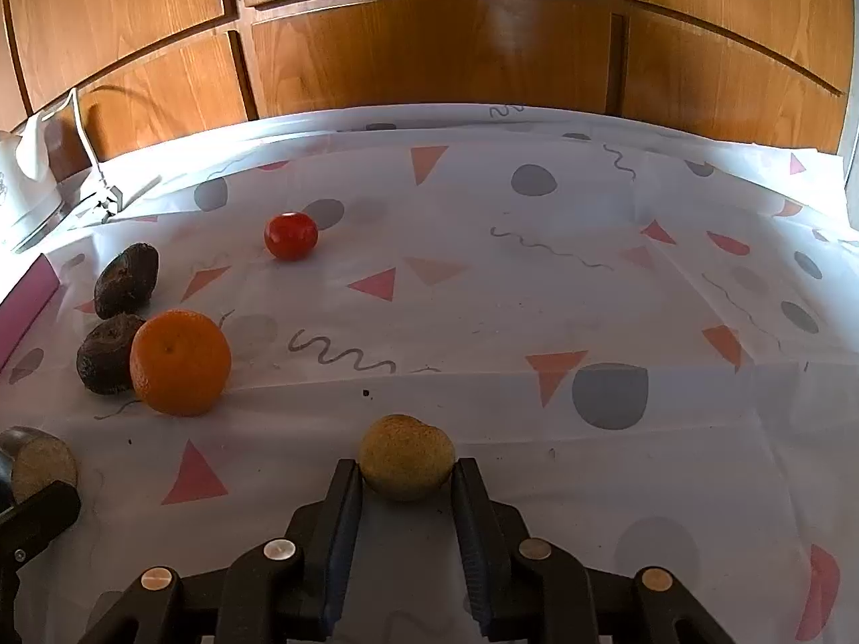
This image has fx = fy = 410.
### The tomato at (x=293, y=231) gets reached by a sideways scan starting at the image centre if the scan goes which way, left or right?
left

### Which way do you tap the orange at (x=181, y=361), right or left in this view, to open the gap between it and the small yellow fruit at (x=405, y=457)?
left

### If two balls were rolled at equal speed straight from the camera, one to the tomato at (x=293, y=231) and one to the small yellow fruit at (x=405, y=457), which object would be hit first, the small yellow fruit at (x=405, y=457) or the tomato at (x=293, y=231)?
the small yellow fruit

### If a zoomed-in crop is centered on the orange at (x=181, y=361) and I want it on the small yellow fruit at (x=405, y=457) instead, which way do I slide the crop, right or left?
right

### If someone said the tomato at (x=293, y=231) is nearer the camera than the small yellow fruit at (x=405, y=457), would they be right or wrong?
wrong

